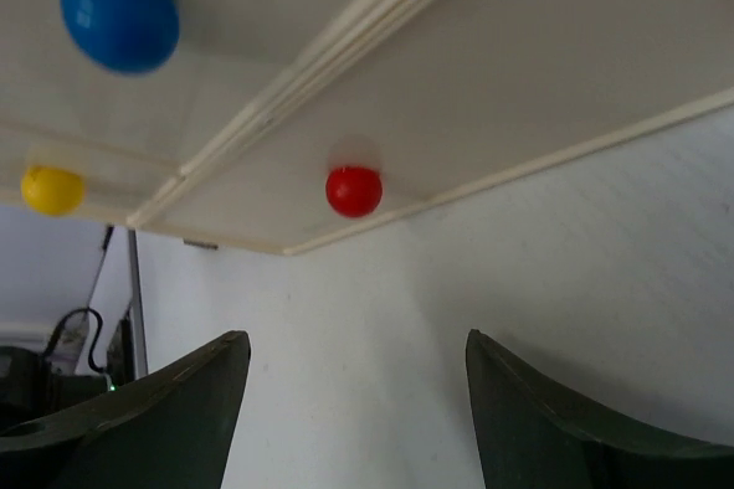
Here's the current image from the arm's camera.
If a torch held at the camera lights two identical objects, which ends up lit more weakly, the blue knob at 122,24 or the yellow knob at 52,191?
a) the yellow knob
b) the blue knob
a
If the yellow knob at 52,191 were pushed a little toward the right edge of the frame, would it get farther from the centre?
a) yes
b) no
b
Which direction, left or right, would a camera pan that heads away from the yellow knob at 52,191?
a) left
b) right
b
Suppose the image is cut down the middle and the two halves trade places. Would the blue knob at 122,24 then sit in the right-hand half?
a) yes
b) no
a
